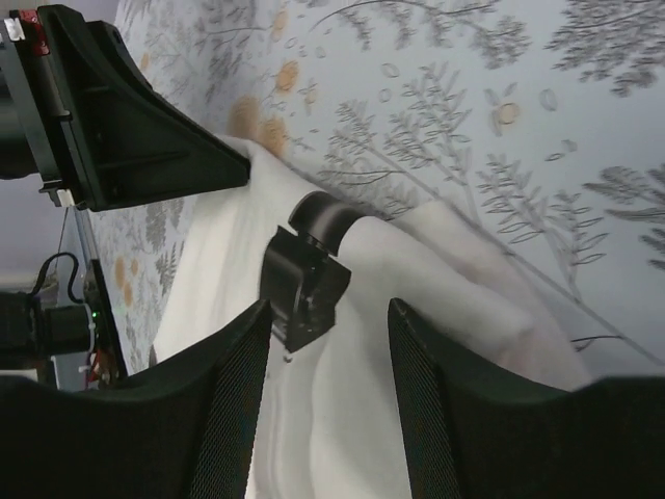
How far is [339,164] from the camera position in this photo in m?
0.212

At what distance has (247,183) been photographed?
0.243m

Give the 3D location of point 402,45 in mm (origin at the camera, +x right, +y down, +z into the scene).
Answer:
(31, -94, 183)

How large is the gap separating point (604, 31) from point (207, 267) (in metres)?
0.225

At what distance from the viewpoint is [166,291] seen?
0.380 m

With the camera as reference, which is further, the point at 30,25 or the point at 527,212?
the point at 30,25

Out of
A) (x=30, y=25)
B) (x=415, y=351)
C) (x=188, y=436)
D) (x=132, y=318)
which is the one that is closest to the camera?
(x=188, y=436)

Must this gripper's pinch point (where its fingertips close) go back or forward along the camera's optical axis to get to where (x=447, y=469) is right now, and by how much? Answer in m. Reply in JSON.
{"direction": "back", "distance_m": 0.078}

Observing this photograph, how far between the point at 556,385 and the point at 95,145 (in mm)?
233

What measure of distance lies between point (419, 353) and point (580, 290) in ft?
0.227

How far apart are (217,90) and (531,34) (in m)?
0.237

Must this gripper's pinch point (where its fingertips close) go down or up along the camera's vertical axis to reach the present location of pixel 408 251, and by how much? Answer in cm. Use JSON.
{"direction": "up", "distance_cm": 2.0}

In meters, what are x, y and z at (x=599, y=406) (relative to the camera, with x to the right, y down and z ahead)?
(0.024, 0.014, 0.036)

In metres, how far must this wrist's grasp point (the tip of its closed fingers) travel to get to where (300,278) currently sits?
0.040

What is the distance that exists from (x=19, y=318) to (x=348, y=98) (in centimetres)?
46.8

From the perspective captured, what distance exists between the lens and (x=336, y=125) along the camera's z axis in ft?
0.703

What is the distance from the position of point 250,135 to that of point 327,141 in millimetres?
80

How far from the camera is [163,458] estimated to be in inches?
2.32

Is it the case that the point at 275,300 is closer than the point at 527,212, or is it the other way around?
the point at 527,212

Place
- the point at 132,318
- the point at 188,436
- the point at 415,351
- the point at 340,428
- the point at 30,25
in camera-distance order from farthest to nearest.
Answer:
the point at 132,318 > the point at 30,25 > the point at 340,428 > the point at 415,351 > the point at 188,436

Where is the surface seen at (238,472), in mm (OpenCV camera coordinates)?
(-23, 53, 98)

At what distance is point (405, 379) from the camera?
0.112 metres

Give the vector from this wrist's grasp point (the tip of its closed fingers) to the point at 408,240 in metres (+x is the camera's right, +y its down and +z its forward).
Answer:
(0.030, -0.024, 0.007)

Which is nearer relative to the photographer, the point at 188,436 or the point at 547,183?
the point at 188,436

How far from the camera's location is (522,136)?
0.472ft

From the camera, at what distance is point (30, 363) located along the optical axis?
472mm

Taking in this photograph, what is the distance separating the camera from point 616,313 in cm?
12.3
